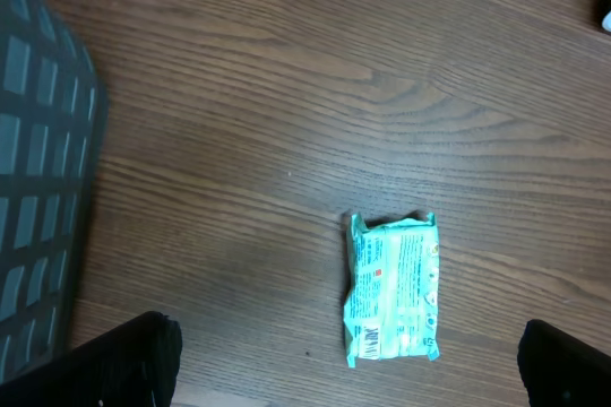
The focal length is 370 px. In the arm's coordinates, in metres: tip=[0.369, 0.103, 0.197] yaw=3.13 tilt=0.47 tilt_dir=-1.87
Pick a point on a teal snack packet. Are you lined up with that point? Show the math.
Teal snack packet: pixel (390, 306)
Spot straight below the gripper: (308, 245)
Gap right in the picture ≈ 0.064 m
Gap up in the picture ≈ -0.046 m
Picture right, in the arm's axes = (cos(yaw), sin(yaw)) = (cos(3.13), sin(3.13)) = (-1.000, 0.012)
Picture up, in the arm's axes = (-sin(yaw), cos(yaw)) = (-0.012, -1.000)
Move = gap right * picture right + gap up * picture up = 0.064 * (-1.000, 0.012) + (-0.046) * (-0.012, -1.000) = (-0.063, 0.047) m
Goal = tip + move = (0.369, 0.103) + (-0.063, 0.047) = (0.306, 0.150) m
Distance to move = sqrt((-0.063)^2 + 0.047^2) = 0.079 m
Lined up (within 0.02 m)? 0.079 >= 0.02, so no
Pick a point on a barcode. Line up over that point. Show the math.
Barcode: pixel (370, 339)
Spot straight below the gripper: (308, 245)
Gap right in the picture ≈ 0.049 m
Gap up in the picture ≈ -0.073 m
Picture right, in the arm's axes = (cos(yaw), sin(yaw)) = (cos(3.13), sin(3.13)) = (-1.000, 0.012)
Picture up, in the arm's axes = (-sin(yaw), cos(yaw)) = (-0.012, -1.000)
Move = gap right * picture right + gap up * picture up = 0.049 * (-1.000, 0.012) + (-0.073) * (-0.012, -1.000) = (-0.048, 0.074) m
Goal = tip + move = (0.369, 0.103) + (-0.048, 0.074) = (0.321, 0.177) m
Distance to move = sqrt((-0.048)^2 + 0.074^2) = 0.088 m
Lined up to begin with (within 0.02 m)? 0.088 >= 0.02, so no
